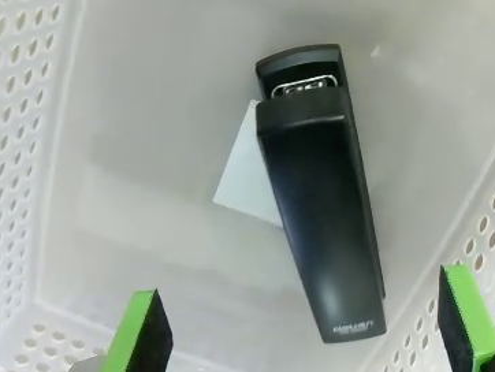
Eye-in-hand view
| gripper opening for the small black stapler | 2.9 centimetres |
